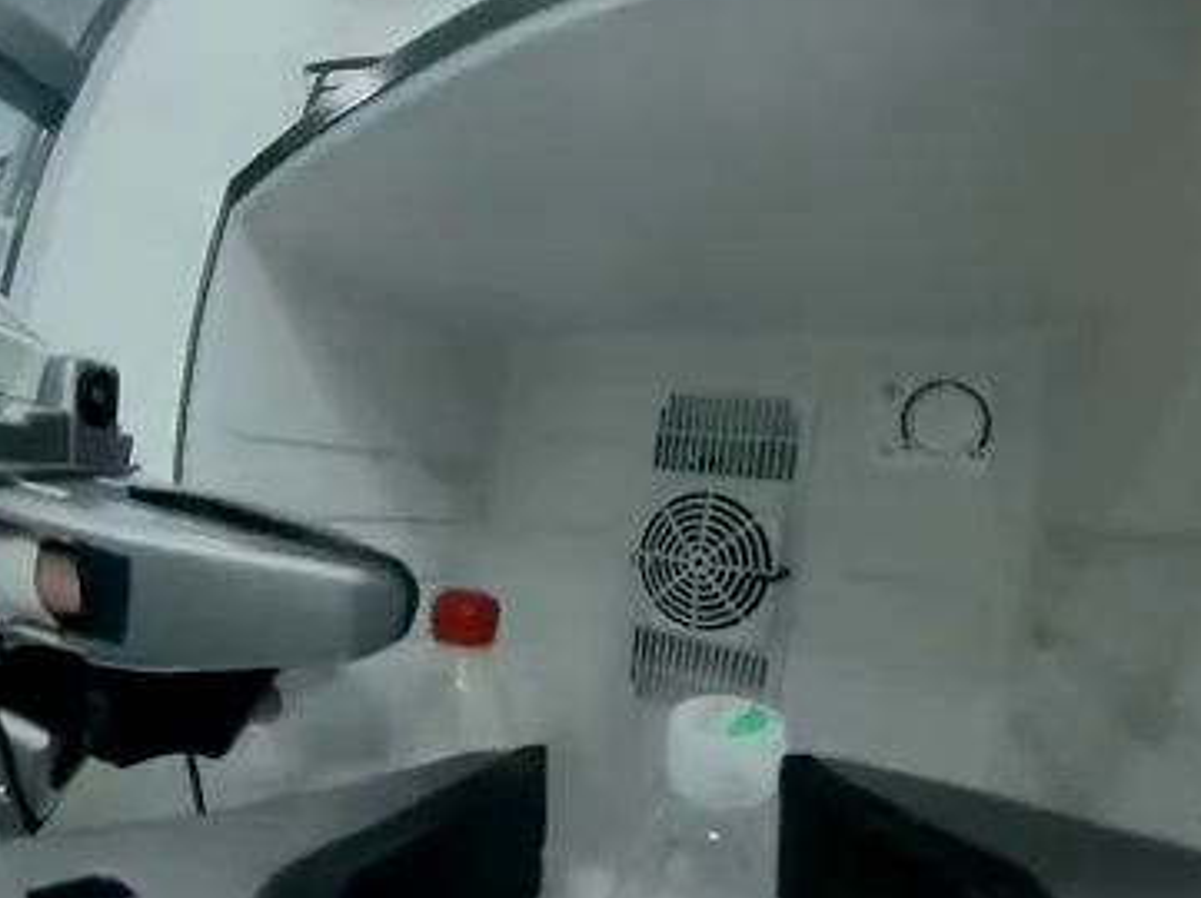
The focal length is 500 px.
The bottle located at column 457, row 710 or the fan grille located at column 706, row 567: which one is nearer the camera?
the bottle

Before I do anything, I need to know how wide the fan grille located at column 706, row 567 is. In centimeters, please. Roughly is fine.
about 8 cm

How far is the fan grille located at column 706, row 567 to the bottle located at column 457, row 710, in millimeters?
about 153 mm

